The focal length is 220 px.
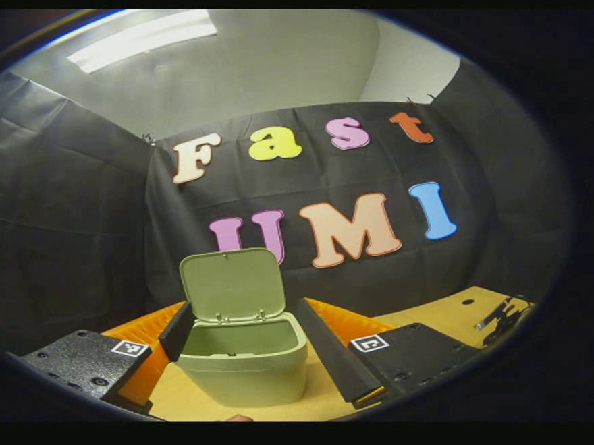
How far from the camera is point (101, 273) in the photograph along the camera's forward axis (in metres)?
0.512

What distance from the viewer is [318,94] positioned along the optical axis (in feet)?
6.463

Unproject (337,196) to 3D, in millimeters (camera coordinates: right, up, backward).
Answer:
(167, 115, -841)

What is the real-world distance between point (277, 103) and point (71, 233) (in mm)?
2156

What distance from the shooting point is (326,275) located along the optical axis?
2.597ft

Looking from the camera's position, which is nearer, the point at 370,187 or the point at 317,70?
the point at 370,187

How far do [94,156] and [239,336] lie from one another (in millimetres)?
964

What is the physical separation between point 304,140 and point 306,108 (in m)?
0.280

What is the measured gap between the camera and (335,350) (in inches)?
3.27

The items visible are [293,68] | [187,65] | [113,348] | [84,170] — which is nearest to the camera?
[113,348]

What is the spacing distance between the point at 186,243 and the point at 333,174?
72.1 centimetres

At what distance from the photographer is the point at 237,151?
95.7 cm

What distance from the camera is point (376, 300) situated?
0.786 meters

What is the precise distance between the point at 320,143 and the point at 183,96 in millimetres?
1476

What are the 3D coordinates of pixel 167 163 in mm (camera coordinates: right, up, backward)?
(-694, 377, -971)

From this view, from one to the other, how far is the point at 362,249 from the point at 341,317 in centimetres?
70.5

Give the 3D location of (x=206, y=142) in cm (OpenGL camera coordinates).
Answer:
(-46.9, 49.7, -99.7)

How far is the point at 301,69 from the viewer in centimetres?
158.6

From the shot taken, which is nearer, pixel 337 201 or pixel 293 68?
pixel 337 201

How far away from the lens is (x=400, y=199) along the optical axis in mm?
808

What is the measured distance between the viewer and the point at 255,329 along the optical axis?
0.375 m

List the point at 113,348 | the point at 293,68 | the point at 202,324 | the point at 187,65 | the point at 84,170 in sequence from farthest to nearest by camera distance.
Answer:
the point at 293,68 > the point at 187,65 > the point at 84,170 > the point at 202,324 > the point at 113,348

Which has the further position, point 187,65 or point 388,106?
point 187,65
